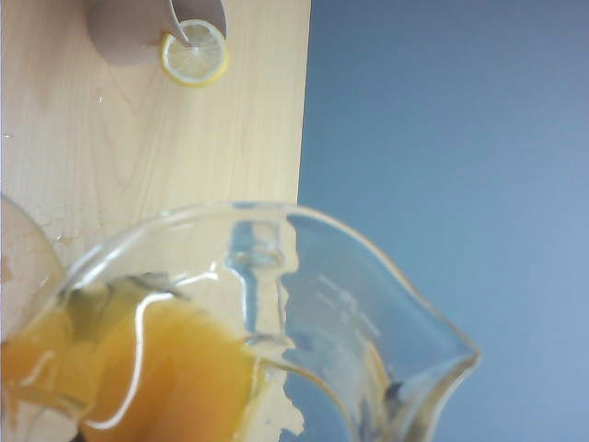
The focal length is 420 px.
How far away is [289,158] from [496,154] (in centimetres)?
32.2

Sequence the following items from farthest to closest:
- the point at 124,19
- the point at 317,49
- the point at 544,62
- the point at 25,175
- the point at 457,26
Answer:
the point at 317,49 > the point at 457,26 > the point at 544,62 > the point at 124,19 > the point at 25,175

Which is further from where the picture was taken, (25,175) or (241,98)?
(241,98)

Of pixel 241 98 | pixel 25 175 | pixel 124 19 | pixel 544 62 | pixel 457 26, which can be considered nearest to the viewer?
pixel 25 175

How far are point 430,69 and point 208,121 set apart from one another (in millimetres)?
412

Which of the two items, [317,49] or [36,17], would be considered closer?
[36,17]

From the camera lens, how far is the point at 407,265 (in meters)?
0.641

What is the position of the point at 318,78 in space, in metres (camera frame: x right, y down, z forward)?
(0.036, -0.265, 0.788)

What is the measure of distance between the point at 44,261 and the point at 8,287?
0.099 feet

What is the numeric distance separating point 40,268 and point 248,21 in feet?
1.474

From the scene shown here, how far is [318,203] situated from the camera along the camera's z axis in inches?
28.55

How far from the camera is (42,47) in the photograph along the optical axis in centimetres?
30.7

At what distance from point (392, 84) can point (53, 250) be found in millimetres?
597

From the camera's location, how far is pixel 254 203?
0.577m

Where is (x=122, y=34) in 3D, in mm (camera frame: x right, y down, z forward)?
(-139, -146, 331)

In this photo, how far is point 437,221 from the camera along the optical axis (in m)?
0.639

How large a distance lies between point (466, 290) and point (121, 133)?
0.490 m

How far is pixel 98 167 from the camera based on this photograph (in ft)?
1.140

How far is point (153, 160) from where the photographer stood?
1.335 feet

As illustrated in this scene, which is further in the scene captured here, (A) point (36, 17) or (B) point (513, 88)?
(B) point (513, 88)

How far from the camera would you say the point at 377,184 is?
0.691m

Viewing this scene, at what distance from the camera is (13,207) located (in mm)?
282

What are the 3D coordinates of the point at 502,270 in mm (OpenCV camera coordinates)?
(284, 71, 590)
